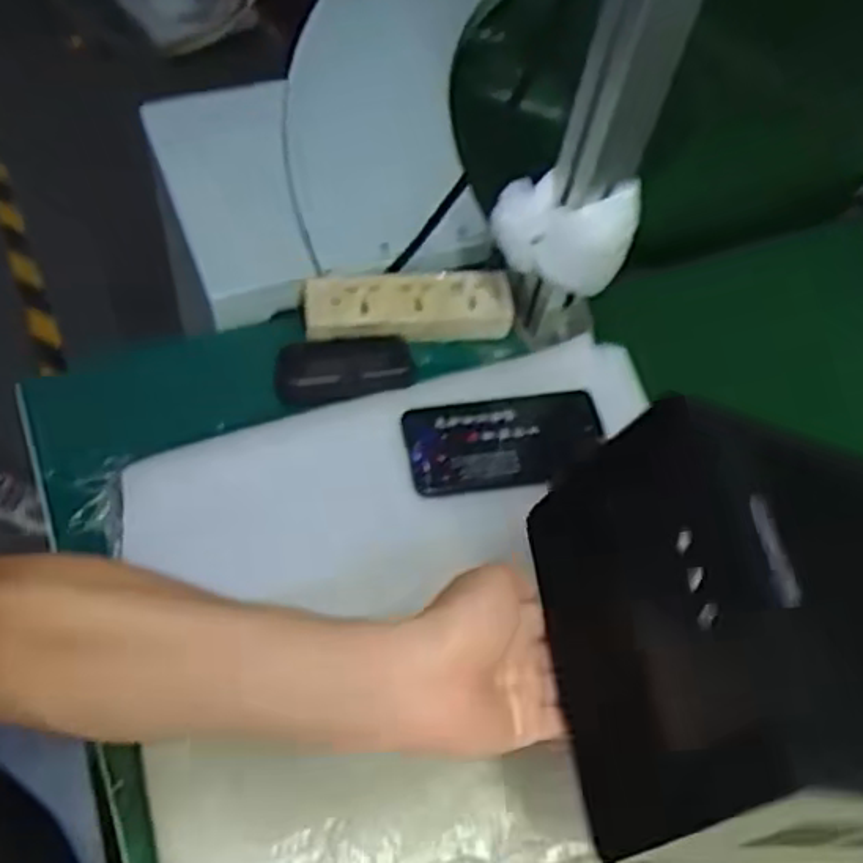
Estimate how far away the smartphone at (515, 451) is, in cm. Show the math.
Edge pixels: (407, 455), (603, 432)
Actual span across the line of sight ≈ 15.1 cm
Span in the image = √((603 - 407)² + (455 - 432)²) = 197 px
Focal length ≈ 900 px
Depth = focal length × actual span / span in the image = 900 × 15.1 / 197 = 69.0 cm
